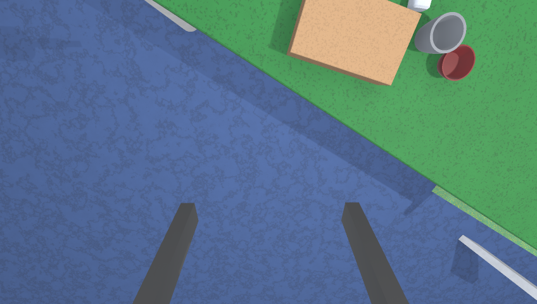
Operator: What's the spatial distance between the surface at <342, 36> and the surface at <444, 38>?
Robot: Roughly 17.9 centimeters.
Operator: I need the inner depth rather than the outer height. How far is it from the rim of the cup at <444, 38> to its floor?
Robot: Roughly 4.0 centimeters.
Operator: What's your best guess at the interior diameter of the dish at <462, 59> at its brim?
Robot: Roughly 5.1 centimeters.
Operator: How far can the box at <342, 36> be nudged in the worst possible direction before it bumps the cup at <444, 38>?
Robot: Roughly 2.2 centimeters.
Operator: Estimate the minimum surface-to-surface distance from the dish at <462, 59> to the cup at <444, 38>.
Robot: Roughly 0.8 centimeters.
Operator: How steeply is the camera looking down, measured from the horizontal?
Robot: Roughly 72 deg.
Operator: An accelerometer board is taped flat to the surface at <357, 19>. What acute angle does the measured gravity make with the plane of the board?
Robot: Roughly 90 deg.
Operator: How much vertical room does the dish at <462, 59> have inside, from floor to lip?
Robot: Roughly 2.0 centimeters.
